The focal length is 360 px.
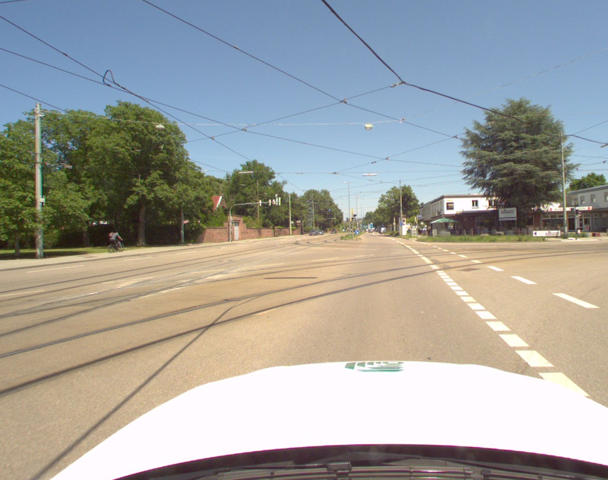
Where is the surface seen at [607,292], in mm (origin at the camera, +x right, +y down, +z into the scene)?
(6814, 1190, 7077)

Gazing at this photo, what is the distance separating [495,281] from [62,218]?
30.0 metres

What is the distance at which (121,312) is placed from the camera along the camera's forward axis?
781cm

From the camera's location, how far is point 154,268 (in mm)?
17580

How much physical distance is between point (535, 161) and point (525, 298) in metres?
42.0

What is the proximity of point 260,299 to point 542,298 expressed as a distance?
20.0 ft

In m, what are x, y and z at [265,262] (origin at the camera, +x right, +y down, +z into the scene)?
(-1.70, 1.08, 18.54)

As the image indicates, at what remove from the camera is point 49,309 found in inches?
344

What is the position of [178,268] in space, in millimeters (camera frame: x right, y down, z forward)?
(-5203, 1202, 17028)

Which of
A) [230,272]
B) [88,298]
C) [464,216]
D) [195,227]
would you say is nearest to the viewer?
[88,298]

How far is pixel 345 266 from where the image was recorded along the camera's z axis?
14948 millimetres

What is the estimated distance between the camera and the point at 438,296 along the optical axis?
7732mm

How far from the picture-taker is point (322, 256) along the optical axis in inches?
817

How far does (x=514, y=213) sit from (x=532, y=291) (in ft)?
138

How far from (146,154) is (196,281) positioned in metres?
30.3

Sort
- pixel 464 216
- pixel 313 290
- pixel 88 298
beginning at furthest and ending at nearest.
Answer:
pixel 464 216
pixel 88 298
pixel 313 290

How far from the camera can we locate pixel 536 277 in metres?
9.69

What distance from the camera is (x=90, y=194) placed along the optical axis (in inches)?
1456

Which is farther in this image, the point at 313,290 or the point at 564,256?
the point at 564,256

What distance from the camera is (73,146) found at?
42.1 meters

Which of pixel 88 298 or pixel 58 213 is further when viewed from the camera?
pixel 58 213

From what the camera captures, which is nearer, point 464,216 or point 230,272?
point 230,272

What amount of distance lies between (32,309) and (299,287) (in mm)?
5533
